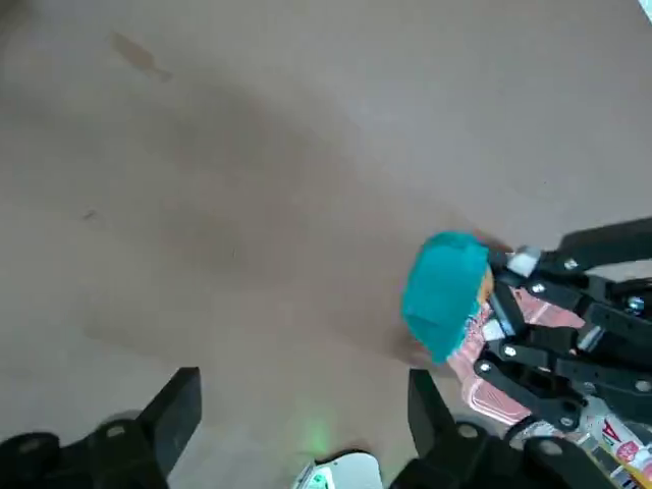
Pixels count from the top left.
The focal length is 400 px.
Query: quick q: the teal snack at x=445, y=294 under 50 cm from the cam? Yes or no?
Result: yes
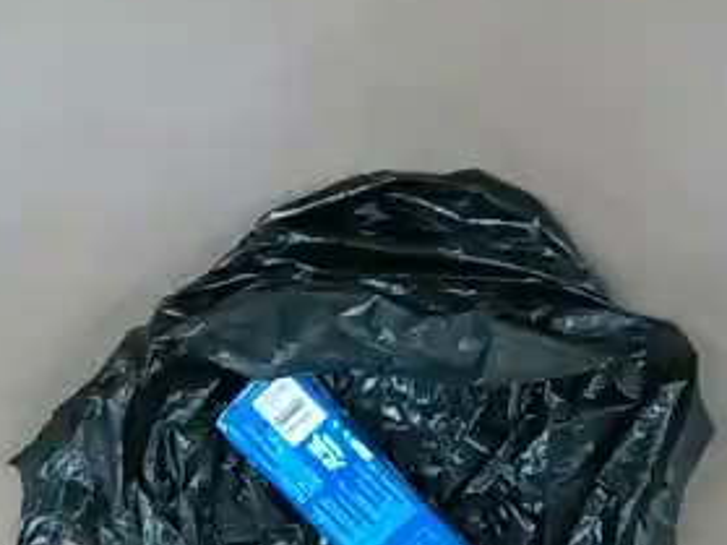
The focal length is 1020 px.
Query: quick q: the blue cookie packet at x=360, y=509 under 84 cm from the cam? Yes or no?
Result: yes
